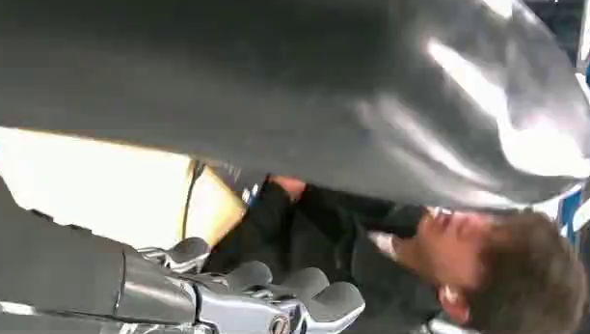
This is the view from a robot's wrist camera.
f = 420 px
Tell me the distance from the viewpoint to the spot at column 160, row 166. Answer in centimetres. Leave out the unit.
54
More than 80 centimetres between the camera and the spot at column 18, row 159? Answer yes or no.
no
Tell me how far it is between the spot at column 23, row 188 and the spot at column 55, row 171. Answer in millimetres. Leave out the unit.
35
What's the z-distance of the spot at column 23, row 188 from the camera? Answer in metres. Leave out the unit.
0.38
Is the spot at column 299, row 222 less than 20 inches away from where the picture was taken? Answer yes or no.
no
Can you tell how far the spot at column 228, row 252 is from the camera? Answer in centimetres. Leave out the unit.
68
